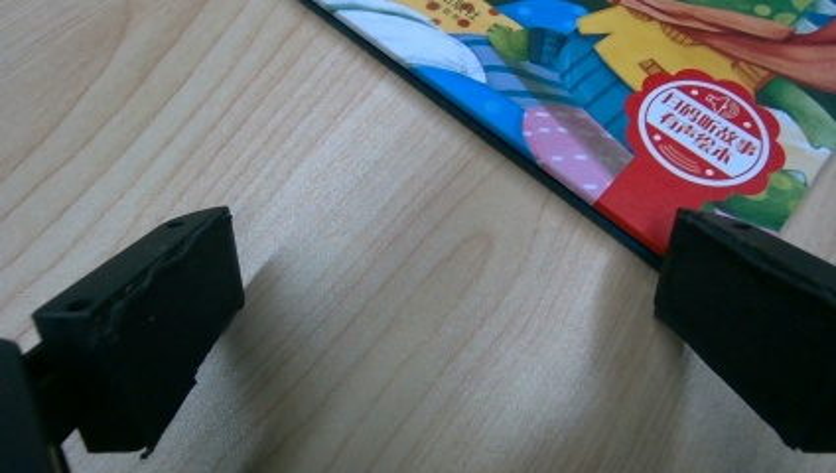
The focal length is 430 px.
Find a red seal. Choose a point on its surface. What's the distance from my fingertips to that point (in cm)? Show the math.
Where the fingertips would meet: pixel (437, 218), depth ≈ 10.8 cm
Red seal: pixel (700, 133), depth ≈ 11.2 cm
Ahead = object depth - fingertip depth = 11.2 - 10.8 = 0.4 cm
Right of the fingertips ≈ 7.0 cm
Down from the fingertips ≈ -2.3 cm
Total distance = sqrt(ahead^2 + right^2 + down^2) = sqrt(0.4^2 + 7.0^2 + (-2.3)^2) = 7.4 cm
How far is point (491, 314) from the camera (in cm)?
9.5
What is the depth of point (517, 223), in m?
0.104
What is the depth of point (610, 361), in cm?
9.2
